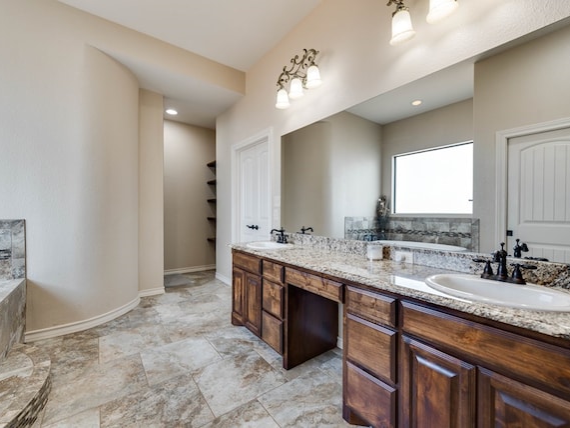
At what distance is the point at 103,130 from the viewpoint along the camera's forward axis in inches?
112

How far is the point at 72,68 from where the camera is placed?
2.61 metres

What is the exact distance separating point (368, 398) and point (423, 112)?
1.69 metres

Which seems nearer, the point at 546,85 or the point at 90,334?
the point at 546,85

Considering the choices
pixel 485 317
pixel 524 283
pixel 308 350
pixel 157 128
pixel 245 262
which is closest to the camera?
pixel 485 317

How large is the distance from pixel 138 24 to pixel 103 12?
0.29m

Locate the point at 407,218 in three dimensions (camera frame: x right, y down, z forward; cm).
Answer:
(84, 3, 173)

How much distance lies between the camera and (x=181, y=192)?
4837 millimetres

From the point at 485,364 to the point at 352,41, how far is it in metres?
2.28

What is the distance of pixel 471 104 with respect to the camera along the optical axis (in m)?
1.41

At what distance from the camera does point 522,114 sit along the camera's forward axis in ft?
3.94

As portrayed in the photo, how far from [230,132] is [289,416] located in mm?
3570

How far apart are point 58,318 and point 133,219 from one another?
1200 millimetres

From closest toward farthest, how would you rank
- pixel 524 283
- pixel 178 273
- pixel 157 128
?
pixel 524 283, pixel 157 128, pixel 178 273

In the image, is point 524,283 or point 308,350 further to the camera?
point 308,350

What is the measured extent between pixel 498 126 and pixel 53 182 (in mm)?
3466

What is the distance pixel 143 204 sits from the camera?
365 centimetres

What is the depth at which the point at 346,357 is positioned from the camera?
1.42 meters

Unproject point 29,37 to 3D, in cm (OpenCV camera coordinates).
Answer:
(-224, -156, 243)

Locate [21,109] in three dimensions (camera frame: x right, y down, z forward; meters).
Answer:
(-2.28, -0.91, 2.40)

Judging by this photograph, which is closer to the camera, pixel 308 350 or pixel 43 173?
pixel 308 350

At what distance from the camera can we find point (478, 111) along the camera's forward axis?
1380 millimetres

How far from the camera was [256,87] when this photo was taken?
3.43 meters
